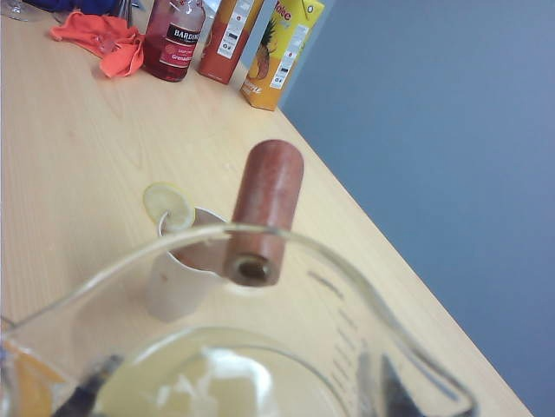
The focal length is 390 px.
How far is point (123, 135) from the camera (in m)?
0.557
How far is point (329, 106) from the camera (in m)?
2.210
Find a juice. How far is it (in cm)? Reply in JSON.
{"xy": [293, 17], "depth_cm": 73.5}
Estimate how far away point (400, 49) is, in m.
1.834
